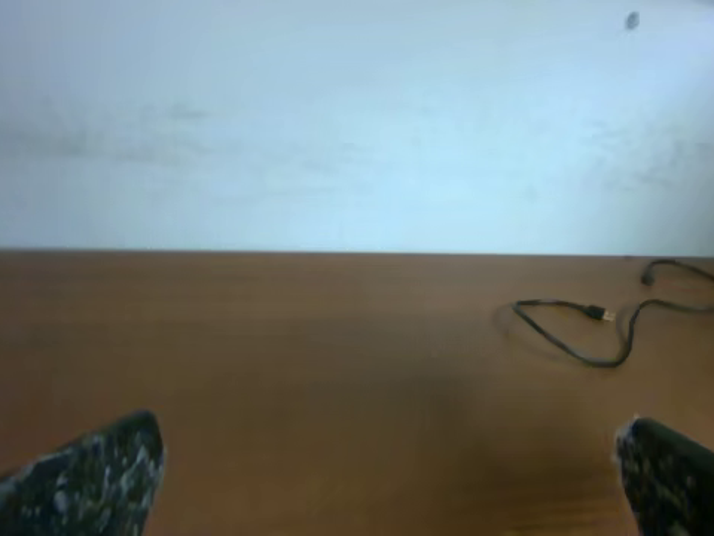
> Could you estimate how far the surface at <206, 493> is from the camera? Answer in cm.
Roughly 33.5 centimetres.
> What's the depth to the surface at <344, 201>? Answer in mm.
Looks like 635 millimetres.
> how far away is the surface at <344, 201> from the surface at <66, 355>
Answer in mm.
Roughly 345 millimetres in a straight line.
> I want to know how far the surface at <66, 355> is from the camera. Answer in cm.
The camera is 44.2 centimetres from the surface at <66, 355>.
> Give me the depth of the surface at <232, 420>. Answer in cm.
Somewhere near 39.2 centimetres.
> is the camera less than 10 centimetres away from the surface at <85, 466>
Yep
